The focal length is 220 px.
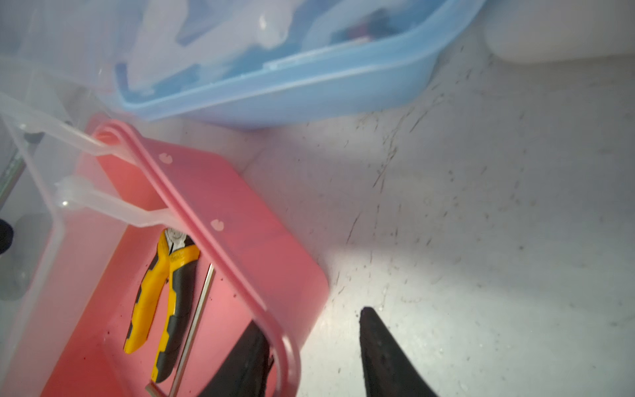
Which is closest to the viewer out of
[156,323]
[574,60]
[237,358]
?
[237,358]

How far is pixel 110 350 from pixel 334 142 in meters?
0.303

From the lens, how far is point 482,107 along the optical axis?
0.381ft

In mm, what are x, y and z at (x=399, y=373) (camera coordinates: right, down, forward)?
(24, 46, 62)

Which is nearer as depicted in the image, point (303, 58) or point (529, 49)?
point (303, 58)

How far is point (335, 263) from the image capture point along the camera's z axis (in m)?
0.146

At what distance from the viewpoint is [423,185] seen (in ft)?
0.416

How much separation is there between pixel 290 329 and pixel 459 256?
9.7cm

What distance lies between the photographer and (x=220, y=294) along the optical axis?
6.96 inches

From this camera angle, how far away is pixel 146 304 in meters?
0.197

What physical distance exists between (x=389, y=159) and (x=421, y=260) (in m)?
0.058

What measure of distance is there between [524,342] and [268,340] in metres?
0.129

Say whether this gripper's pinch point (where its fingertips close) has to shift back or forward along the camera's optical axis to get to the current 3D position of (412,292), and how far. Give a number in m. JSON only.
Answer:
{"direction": "forward", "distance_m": 0.035}

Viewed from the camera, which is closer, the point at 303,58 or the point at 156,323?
the point at 303,58

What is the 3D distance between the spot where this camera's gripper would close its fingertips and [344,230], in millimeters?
60

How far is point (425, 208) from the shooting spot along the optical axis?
0.127 metres

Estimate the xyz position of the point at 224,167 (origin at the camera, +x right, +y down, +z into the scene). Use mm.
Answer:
(-65, -19, 163)

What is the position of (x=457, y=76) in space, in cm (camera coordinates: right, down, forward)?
(7.8, -5.9, 11.9)

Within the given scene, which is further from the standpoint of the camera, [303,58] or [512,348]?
[512,348]

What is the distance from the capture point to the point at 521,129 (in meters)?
0.111

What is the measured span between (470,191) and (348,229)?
69mm

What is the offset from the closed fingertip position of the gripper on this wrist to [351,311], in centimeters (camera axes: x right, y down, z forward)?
(2.4, 1.9, 4.8)

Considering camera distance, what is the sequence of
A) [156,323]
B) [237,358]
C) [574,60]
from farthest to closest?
[156,323]
[574,60]
[237,358]

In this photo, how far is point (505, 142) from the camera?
0.113 m

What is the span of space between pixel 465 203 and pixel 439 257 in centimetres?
3.1

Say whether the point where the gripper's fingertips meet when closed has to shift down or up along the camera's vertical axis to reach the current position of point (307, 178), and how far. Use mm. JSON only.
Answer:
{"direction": "up", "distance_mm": 61}

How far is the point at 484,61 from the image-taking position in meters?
0.115
